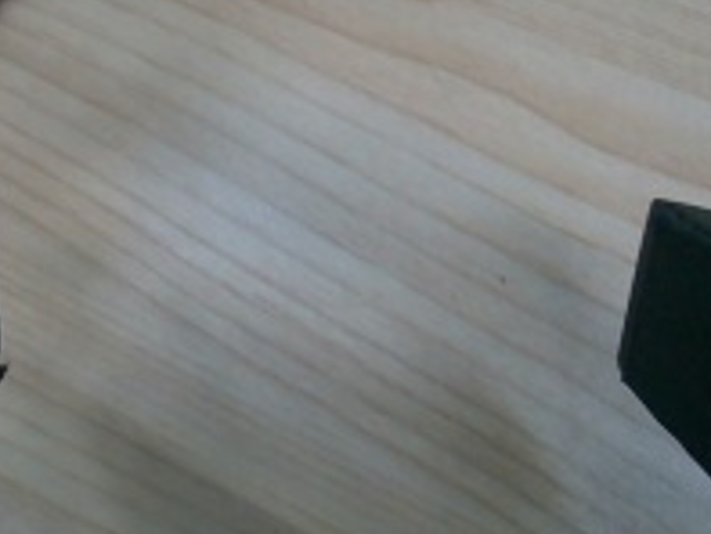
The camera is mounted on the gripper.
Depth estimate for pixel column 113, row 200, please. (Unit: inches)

Roughly 5.2 inches.

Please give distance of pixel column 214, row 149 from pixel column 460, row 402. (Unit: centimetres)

Roughly 5.9 centimetres.

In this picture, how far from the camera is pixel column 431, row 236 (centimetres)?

Roughly 13.5 centimetres.

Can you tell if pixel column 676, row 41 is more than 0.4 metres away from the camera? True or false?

False.

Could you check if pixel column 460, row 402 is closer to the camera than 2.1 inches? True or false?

False.

